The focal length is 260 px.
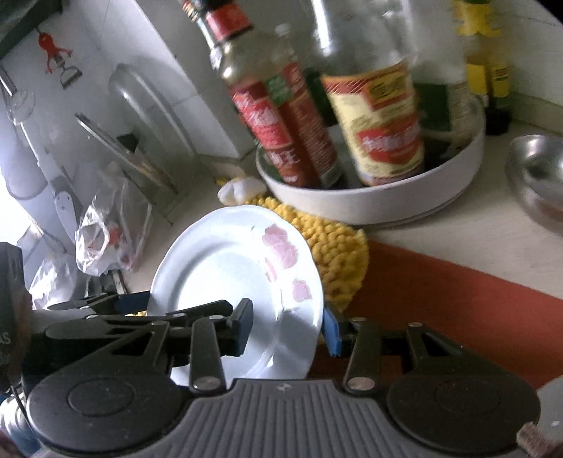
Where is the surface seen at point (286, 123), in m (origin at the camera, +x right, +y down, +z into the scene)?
(0.003, -0.096, 0.197)

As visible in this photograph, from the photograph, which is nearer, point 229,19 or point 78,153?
point 229,19

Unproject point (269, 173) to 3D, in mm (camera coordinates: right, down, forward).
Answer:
(-15, -78, 293)

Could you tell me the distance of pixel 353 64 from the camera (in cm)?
13.1

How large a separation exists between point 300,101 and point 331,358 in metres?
0.200

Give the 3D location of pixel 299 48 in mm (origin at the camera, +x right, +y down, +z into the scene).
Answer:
(30, -340, 367)

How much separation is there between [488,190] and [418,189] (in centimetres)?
10.1

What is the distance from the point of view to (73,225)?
0.382 metres

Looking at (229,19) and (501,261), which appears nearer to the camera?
(229,19)

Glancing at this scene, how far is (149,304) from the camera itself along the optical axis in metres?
0.192

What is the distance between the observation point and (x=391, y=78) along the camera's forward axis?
5.17 inches

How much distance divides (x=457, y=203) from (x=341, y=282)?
5.68 inches

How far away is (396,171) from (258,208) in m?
0.113

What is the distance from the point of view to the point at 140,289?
0.375 meters

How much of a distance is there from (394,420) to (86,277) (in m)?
0.559

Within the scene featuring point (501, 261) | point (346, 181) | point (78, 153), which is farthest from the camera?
point (78, 153)

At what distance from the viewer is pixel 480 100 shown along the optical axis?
0.219 meters

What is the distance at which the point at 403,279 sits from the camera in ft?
0.650

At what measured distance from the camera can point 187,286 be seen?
0.632 ft

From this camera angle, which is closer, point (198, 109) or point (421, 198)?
point (421, 198)

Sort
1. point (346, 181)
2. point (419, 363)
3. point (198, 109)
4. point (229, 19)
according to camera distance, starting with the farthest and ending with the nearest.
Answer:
point (198, 109), point (346, 181), point (229, 19), point (419, 363)

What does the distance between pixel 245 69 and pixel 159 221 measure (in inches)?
14.03

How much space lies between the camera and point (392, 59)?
0.410 ft
